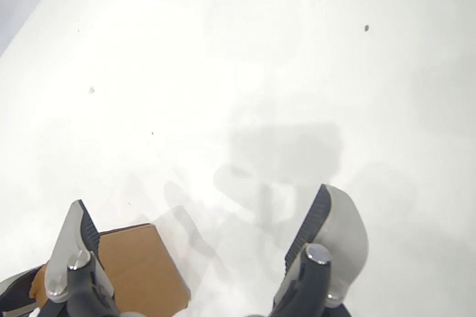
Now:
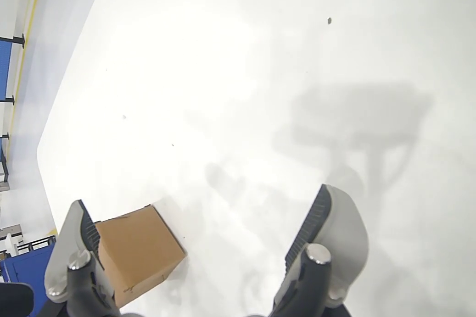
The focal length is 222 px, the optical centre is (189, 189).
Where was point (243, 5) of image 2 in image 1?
out of view
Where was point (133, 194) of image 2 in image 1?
[87, 187]
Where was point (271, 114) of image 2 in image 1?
[283, 117]
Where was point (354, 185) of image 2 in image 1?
[364, 209]
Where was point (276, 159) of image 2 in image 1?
[280, 169]
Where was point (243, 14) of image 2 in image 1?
[266, 2]
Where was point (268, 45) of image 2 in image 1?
[292, 41]
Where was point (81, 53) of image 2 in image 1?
[48, 8]
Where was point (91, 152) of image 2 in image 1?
[37, 129]
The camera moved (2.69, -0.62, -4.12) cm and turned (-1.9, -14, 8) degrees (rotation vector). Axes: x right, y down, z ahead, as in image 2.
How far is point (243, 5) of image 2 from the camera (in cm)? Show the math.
In image 1: out of view, so can't triangulate
Depth ≈ 17.1 cm
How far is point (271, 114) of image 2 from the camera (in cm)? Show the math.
In image 1: (283, 117)
Lens distortion: small
Without the rotation = (283, 117) rotated by (1.9, 14, -8) degrees = (343, 79)
Shift in x = 343 - 271 = 72 px
Pixels from centre = 343 - 189 = 154 px
Depth = (focal length · move right - pixels from centre · move ahead) / shift = (222 · 2.69 - 154 · (-4.12)) / 72 = (597.18 - (-634.48)) / 72 = 1231.66 / 72 = 17.1 cm
